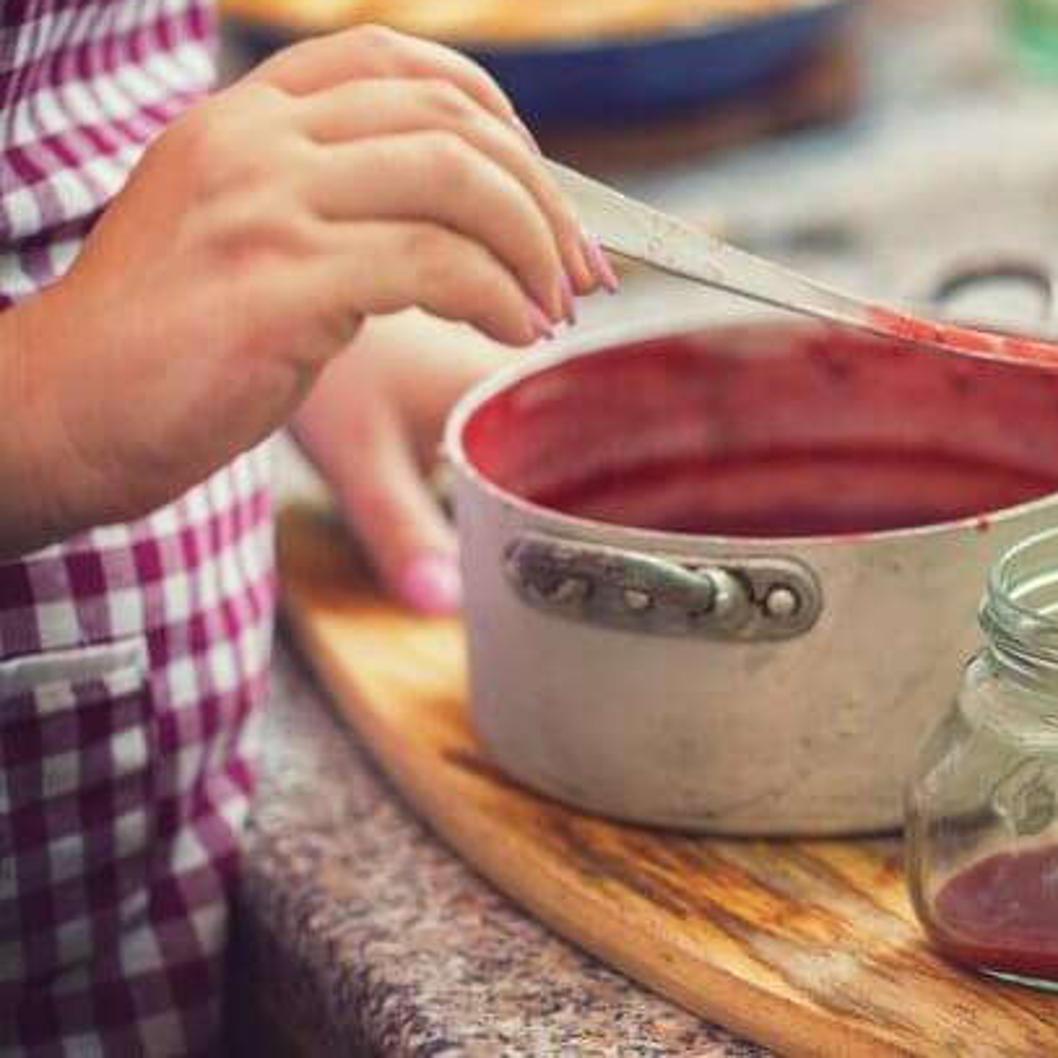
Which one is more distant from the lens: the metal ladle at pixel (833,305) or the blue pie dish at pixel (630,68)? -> blue pie dish
